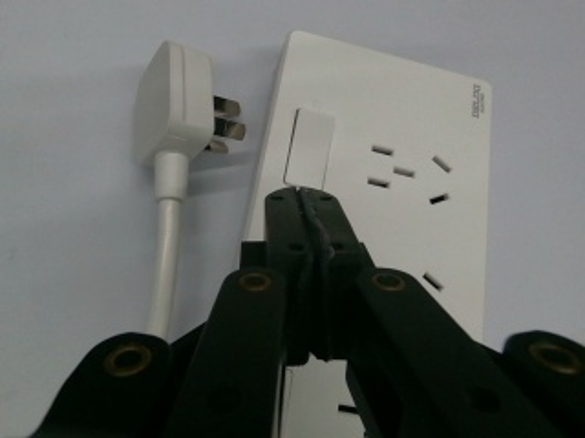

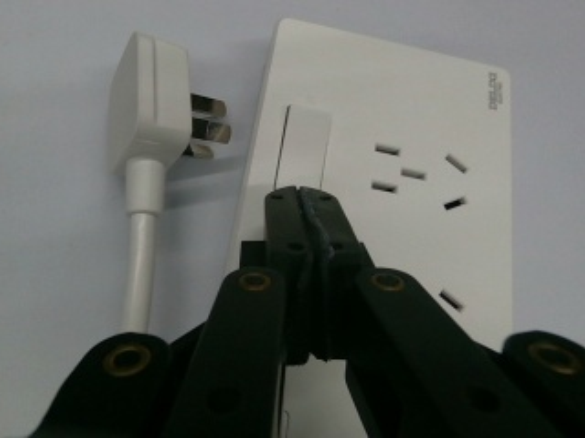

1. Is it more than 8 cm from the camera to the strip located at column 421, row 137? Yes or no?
Yes.
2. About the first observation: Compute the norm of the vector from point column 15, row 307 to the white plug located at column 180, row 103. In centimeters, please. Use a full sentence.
Point column 15, row 307 and the white plug located at column 180, row 103 sit about 9.1 cm from each other.
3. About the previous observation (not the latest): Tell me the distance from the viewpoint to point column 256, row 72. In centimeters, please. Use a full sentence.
The z-distance from the camera to point column 256, row 72 is 17.2 cm.
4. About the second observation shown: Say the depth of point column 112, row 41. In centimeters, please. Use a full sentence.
The camera is separated from point column 112, row 41 by 14.7 cm.
